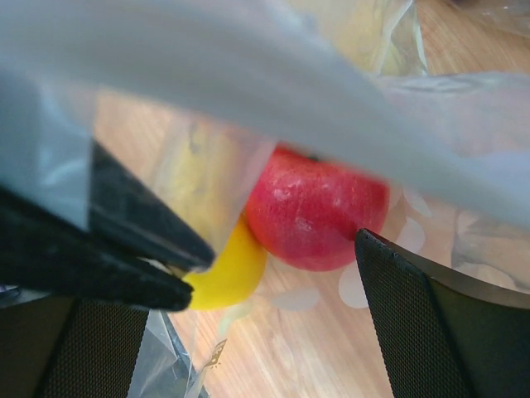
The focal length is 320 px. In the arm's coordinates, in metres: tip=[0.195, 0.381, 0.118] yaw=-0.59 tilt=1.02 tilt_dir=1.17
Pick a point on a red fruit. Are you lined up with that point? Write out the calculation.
Red fruit: at (319, 211)
Spot straight below the gripper: (274, 241)
Offset right in the picture ≈ 0.026 m
Offset up in the picture ≈ 0.015 m
Picture right, in the arm's axes = (cos(yaw), sin(yaw)) = (cos(-0.59), sin(-0.59)) = (0.831, -0.556)
Picture up, in the arm's axes = (-sin(yaw), cos(yaw)) = (0.556, 0.831)
Move = offset right · picture right + offset up · picture up = 0.026 · (0.831, -0.556) + 0.015 · (0.556, 0.831) = (0.030, -0.002) m
New position = tip + move = (0.195, 0.381) + (0.030, -0.002) = (0.225, 0.379) m
Length of the move = √(0.030² + (-0.002)²) = 0.030 m
Lined up (within 0.02 m)? 0.030 ≥ 0.02, so no
